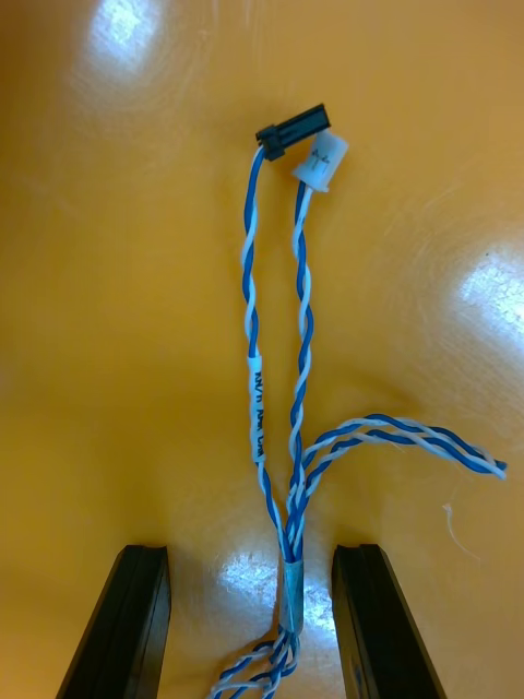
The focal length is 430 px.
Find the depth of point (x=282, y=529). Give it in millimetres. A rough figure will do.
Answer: 97 mm
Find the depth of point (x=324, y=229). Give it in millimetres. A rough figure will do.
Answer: 79 mm
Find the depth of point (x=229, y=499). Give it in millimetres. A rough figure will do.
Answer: 98 mm
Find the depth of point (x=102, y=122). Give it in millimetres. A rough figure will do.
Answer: 75 mm
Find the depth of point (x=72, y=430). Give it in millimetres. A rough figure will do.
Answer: 93 mm
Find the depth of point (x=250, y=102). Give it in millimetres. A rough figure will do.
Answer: 73 mm
